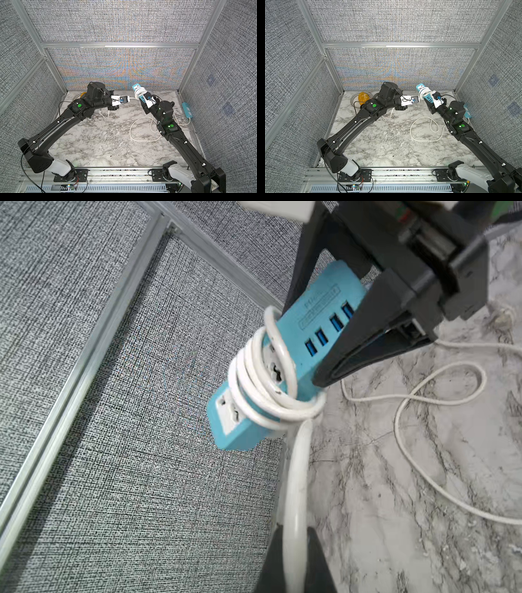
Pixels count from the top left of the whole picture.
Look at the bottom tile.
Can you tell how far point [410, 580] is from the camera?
Close to 0.327 metres.
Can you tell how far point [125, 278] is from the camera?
Close to 0.501 metres.
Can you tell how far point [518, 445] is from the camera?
Close to 0.282 metres.
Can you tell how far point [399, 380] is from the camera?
Close to 0.454 metres.
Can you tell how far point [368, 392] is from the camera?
Close to 0.500 metres.
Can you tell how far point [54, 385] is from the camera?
Close to 0.441 metres.
